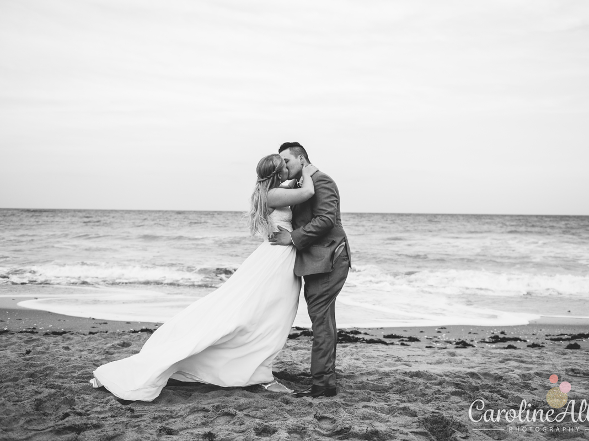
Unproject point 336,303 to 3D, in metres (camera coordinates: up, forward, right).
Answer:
(-1.68, 8.39, 0.85)

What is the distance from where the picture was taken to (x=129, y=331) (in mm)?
5783

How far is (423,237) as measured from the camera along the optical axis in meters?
24.9

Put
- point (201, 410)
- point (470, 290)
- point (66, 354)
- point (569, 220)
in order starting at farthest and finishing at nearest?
point (569, 220) → point (470, 290) → point (66, 354) → point (201, 410)

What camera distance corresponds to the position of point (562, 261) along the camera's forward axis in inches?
635

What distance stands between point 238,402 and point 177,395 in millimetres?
522

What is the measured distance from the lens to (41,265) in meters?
13.5

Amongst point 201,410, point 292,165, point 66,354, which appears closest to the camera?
point 201,410

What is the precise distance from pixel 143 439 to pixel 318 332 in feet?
4.92

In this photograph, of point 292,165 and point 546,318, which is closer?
point 292,165

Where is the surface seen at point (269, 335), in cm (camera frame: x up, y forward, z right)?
(-95, 343, -20)

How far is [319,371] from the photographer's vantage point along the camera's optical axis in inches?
135

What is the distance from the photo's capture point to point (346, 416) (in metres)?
2.92

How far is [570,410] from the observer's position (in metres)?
3.07

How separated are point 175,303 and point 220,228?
73.3 feet

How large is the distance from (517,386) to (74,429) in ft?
11.6

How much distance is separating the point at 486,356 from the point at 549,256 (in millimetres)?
15212

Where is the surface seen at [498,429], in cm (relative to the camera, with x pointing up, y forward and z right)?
(-140, 276, 137)

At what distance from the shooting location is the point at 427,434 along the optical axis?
8.73 ft

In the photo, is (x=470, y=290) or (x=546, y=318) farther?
(x=470, y=290)

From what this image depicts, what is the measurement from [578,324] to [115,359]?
7.03 m

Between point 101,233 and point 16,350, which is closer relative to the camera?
point 16,350

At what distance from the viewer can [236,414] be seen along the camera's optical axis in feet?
9.53
